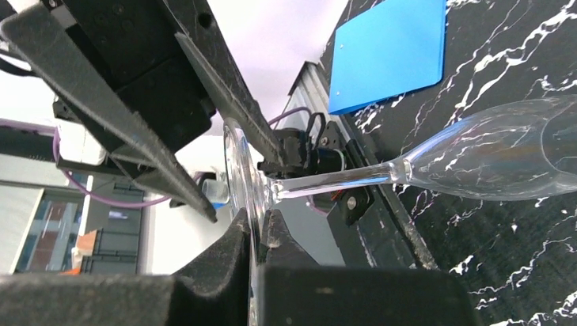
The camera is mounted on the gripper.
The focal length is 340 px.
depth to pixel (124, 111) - 154mm
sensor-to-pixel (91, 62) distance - 158mm
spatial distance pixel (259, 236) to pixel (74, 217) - 3386mm
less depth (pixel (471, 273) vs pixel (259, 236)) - pixel (259, 236)
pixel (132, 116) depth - 154mm
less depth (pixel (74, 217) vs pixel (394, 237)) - pixel (394, 237)
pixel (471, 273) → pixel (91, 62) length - 378mm
